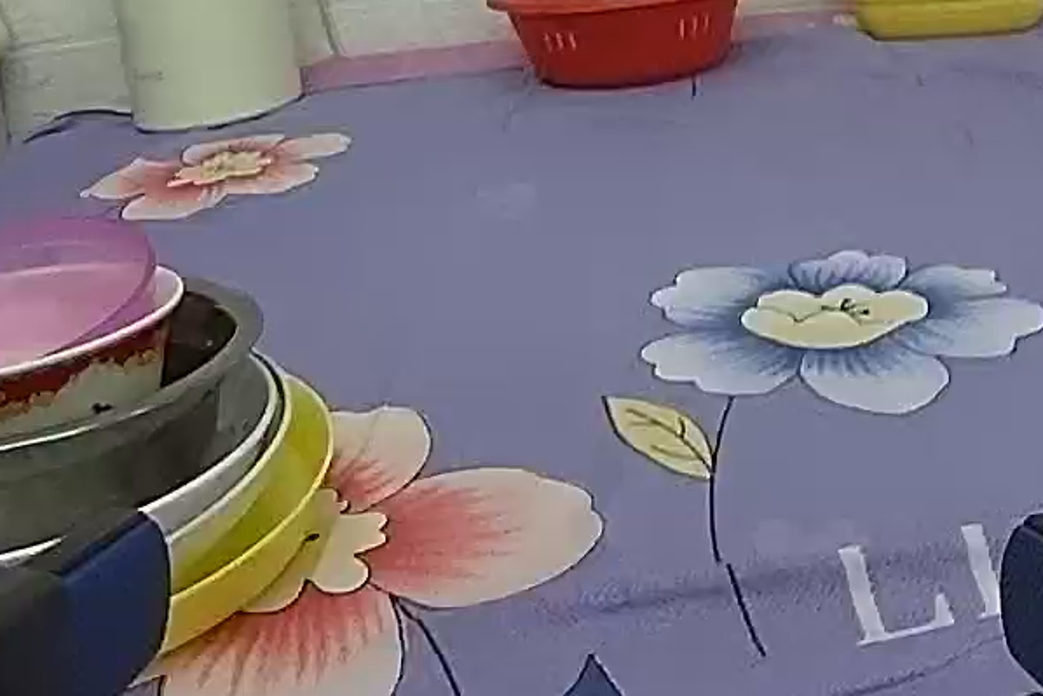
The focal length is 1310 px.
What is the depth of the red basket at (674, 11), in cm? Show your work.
Actual span ≈ 14.1 cm
Edge pixels: (519, 37), (734, 15)
Span in pixels = √((734 − 519)² + (37 − 15)²) = 216 px
Depth = focal length × actual span / span in pixels = 1310 × 14.1 / 216 = 85.5 cm
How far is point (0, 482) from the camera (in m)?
0.28
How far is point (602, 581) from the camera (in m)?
0.31
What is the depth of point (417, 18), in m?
1.01
